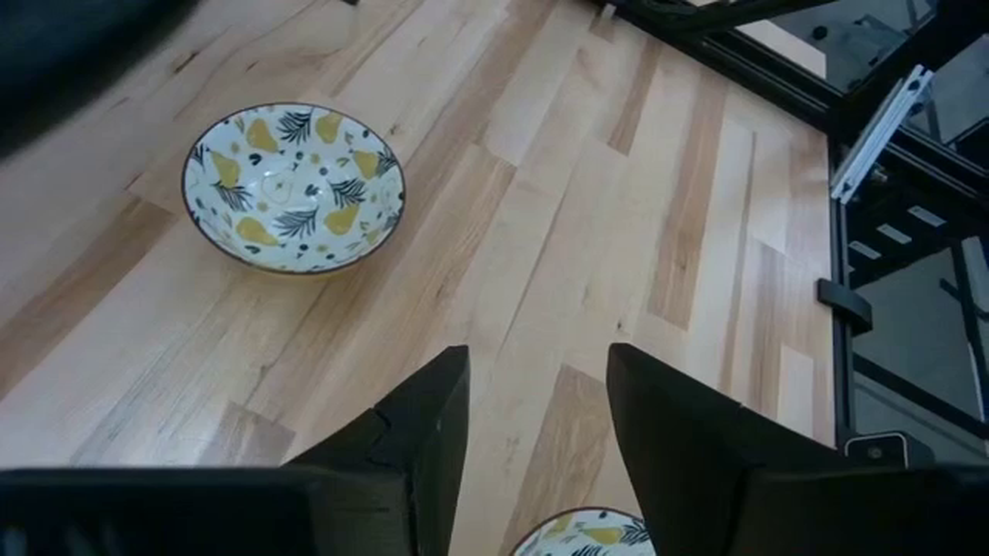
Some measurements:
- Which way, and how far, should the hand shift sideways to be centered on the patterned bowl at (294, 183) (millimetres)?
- Roughly 147 millimetres to the left for the patterned bowl at (294, 183).
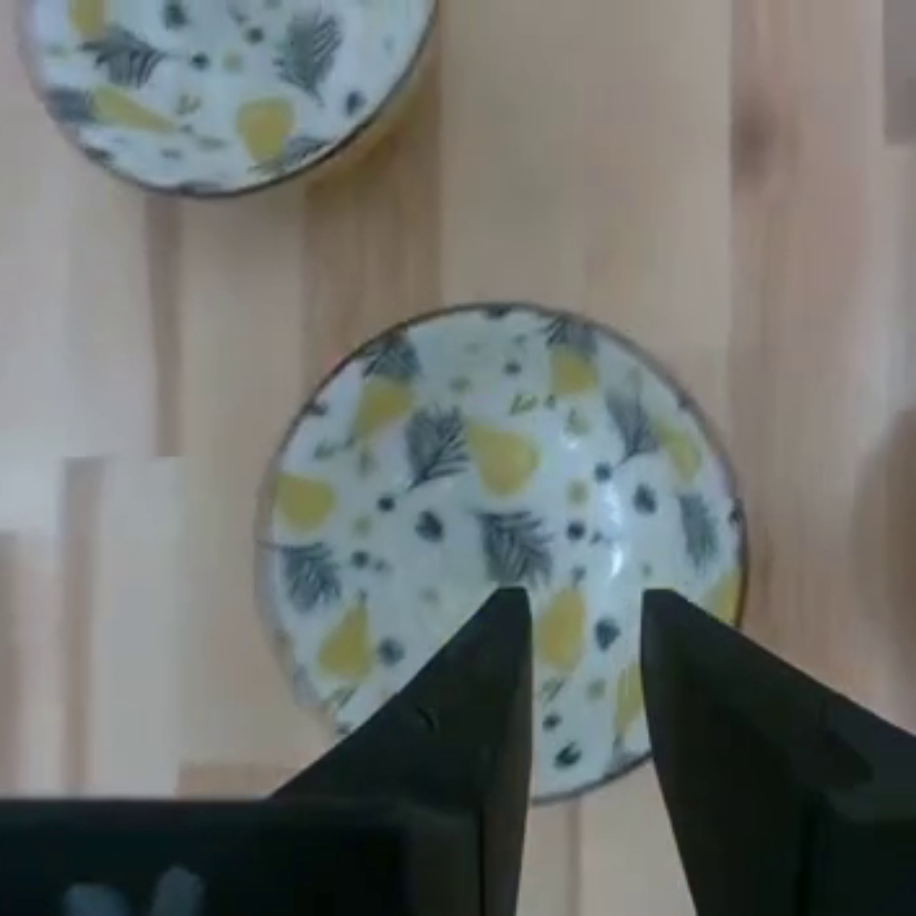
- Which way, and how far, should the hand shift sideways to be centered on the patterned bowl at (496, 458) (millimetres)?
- Roughly 13 millimetres to the left for the patterned bowl at (496, 458).
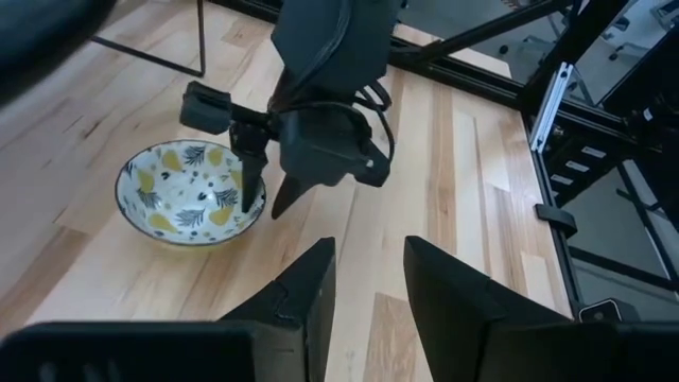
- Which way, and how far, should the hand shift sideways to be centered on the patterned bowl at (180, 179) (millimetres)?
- Roughly 167 millimetres to the left for the patterned bowl at (180, 179).
